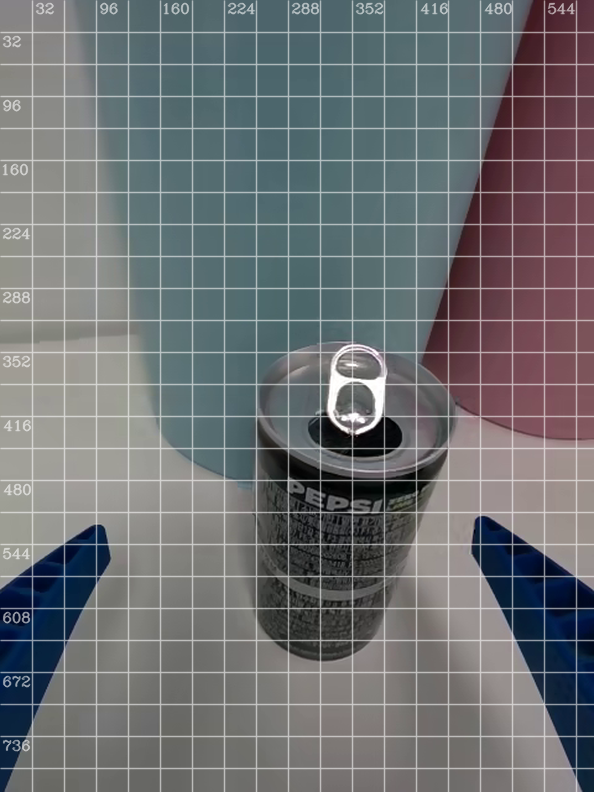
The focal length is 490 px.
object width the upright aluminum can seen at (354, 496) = 5 cm
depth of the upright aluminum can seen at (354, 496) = 11 cm
